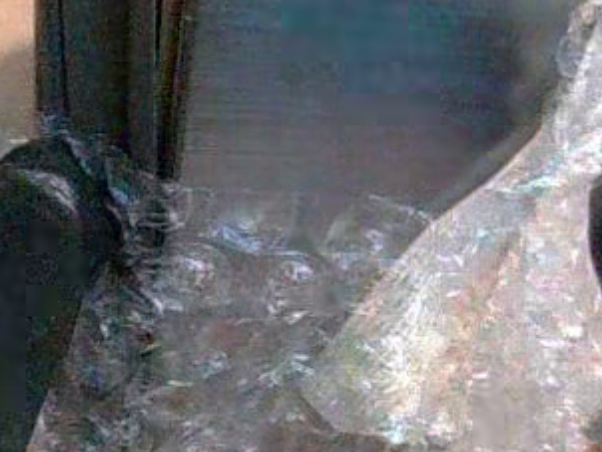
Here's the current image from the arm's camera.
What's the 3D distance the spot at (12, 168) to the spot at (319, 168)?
Around 43 mm
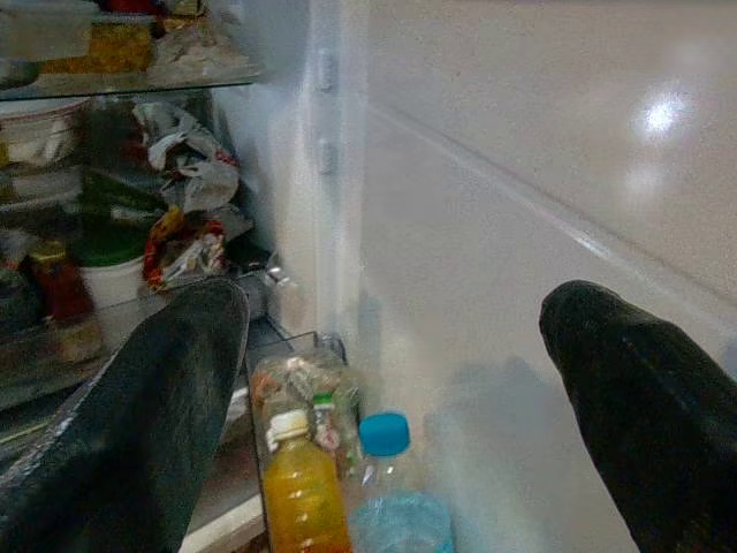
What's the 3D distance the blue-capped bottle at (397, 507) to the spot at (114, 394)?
Around 339 mm
